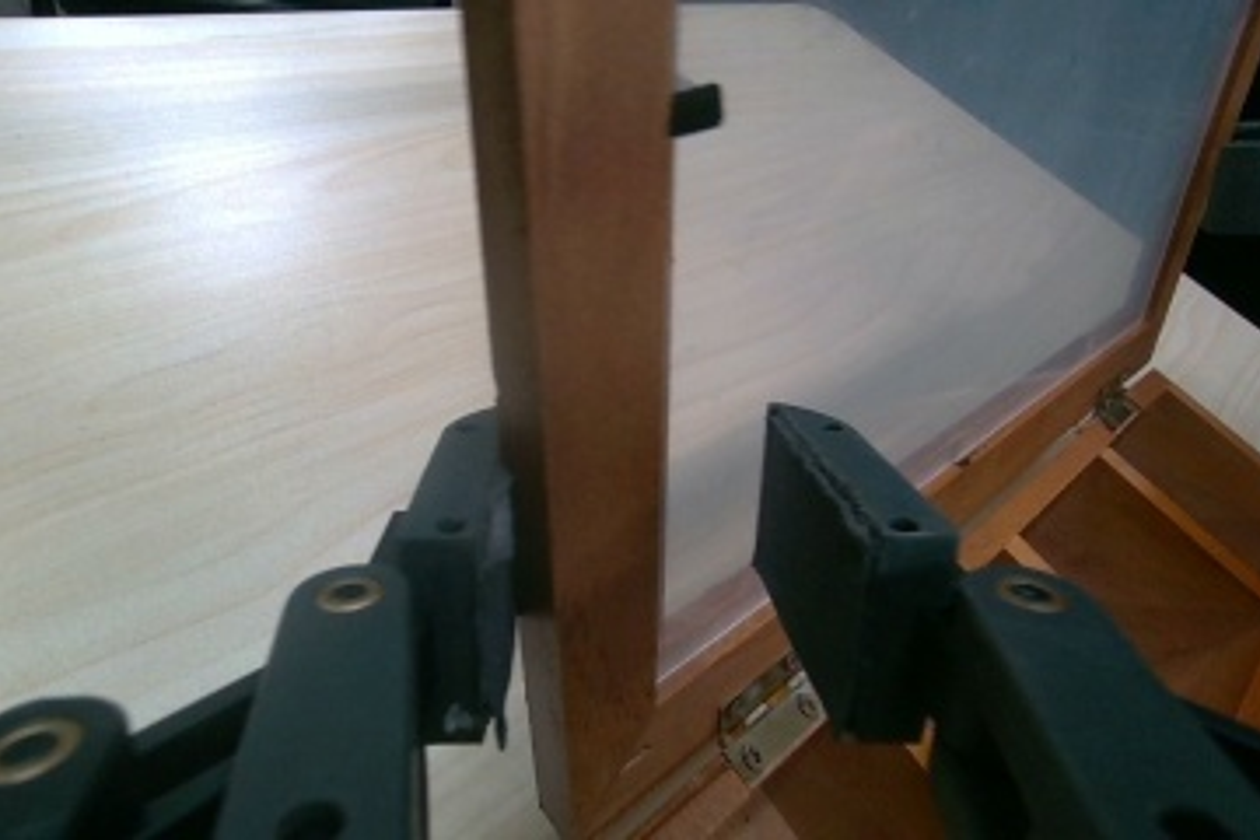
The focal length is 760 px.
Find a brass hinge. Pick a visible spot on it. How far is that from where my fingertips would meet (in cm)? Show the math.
Where the fingertips would meet: pixel (632, 470), depth ≈ 11.4 cm
Brass hinge: pixel (775, 712), depth ≈ 12.3 cm
Forward = object depth − fingertip depth = 12.3 − 11.4 = 0.9 cm
Right of the fingertips ≈ 2.4 cm
Down from the fingertips ≈ 4.0 cm
Distance = √(forward² + right² + down²) = √(0.9² + 2.4² + 4.0²) = 4.8 cm
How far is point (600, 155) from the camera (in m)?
0.064
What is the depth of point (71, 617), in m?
0.156
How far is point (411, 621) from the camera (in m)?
0.065
